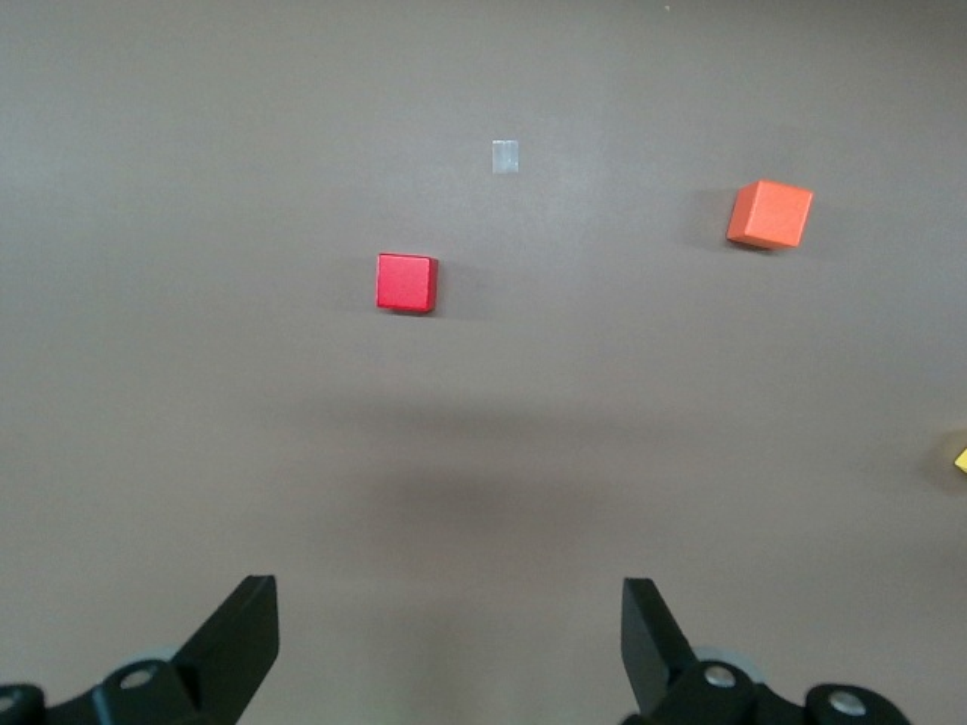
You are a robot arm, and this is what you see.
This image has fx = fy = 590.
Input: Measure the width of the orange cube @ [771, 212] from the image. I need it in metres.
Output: 0.061 metres
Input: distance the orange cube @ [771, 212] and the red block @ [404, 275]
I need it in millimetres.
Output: 334 millimetres
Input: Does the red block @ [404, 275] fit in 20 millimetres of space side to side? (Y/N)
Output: N
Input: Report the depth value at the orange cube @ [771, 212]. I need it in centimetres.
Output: 51.9 centimetres
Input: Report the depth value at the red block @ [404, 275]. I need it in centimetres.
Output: 53.1 centimetres
